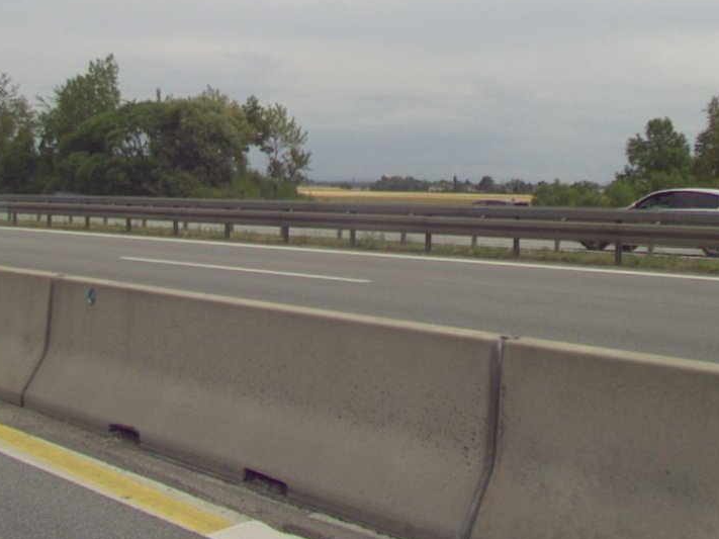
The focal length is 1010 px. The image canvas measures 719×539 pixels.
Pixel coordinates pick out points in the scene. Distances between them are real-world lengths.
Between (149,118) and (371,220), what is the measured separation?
52.0 meters

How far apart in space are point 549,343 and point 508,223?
12.8 meters

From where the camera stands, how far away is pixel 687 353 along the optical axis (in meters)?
9.21

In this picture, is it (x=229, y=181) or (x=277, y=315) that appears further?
(x=229, y=181)

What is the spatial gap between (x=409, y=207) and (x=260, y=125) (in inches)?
2046

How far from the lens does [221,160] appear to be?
2729 inches

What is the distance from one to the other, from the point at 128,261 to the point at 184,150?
165ft

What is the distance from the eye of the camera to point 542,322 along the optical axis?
10968 mm

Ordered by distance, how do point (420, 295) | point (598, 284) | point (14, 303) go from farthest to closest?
point (598, 284), point (420, 295), point (14, 303)

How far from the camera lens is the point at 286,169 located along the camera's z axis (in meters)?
78.1

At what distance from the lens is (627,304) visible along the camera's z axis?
1248 cm

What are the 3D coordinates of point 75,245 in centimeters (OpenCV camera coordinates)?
(-667, -55, 2316)

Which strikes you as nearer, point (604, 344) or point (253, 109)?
point (604, 344)

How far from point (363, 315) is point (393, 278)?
13.6 feet

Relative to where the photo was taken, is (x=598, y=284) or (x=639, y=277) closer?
(x=598, y=284)

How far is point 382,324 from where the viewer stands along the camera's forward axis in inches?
413

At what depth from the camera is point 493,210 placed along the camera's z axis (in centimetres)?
2196

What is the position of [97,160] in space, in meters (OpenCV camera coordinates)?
(-18.49, -7.48, 69.52)

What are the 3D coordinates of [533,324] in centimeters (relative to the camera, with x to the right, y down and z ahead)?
(177, 53, 1075)

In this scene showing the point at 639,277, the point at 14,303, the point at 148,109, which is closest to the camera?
the point at 14,303

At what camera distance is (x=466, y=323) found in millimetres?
10781

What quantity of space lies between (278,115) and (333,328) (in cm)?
6296

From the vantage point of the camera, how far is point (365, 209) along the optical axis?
21073 mm
